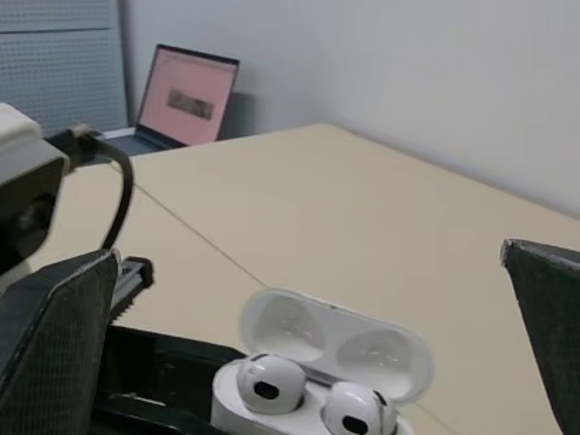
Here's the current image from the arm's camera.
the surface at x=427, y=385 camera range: 14 centimeters.
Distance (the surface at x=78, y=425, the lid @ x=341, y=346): 8 centimeters.
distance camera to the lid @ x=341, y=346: 15 centimeters.
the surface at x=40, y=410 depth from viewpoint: 7 centimeters.
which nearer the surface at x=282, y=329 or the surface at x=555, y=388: The surface at x=555, y=388.
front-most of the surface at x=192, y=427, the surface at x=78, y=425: The surface at x=78, y=425.
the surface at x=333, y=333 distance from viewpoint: 15 centimeters.
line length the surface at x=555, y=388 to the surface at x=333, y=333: 7 centimeters.
